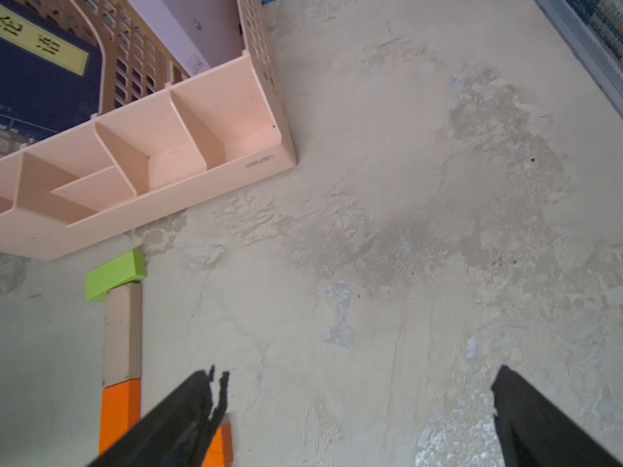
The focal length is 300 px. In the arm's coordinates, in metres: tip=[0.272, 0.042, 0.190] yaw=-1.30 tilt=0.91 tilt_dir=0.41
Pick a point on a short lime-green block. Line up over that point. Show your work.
Short lime-green block: pixel (123, 271)
Spot straight below the gripper: (389, 383)
Offset right in the picture ≈ -0.280 m
Offset up in the picture ≈ 0.097 m
Picture right, in the arm's axes = (cos(yaw), sin(yaw)) = (cos(-1.30), sin(-1.30)) = (0.267, -0.964)
Picture up, in the arm's axes = (-sin(yaw), cos(yaw)) = (0.964, 0.267)
Move = offset right × picture right + offset up × picture up = -0.280 × (0.267, -0.964) + 0.097 × (0.964, 0.267) = (0.019, 0.296) m
Target = tip + move = (0.272, 0.042) + (0.019, 0.296) = (0.291, 0.338) m
Distance to move = √(0.019² + 0.296²) = 0.297 m
Lined up before moving (within 0.02 m)? 0.297 ≥ 0.02, so no
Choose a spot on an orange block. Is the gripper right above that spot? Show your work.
Orange block: pixel (120, 396)
Spot straight below the gripper: (389, 383)
Offset right in the picture ≈ -0.251 m
Offset up in the picture ≈ -0.014 m
Picture right, in the arm's axes = (cos(yaw), sin(yaw)) = (cos(-1.30), sin(-1.30)) = (0.267, -0.964)
Picture up, in the arm's axes = (-sin(yaw), cos(yaw)) = (0.964, 0.267)
Move = offset right × picture right + offset up × picture up = -0.251 × (0.267, -0.964) + (-0.014) × (0.964, 0.267) = (-0.081, 0.238) m
Target = tip + move = (0.272, 0.042) + (-0.081, 0.238) = (0.191, 0.280) m
Distance to move = √((-0.081)² + 0.238²) = 0.251 m
Lined up (within 0.02 m)? 0.251 ≥ 0.02, so no
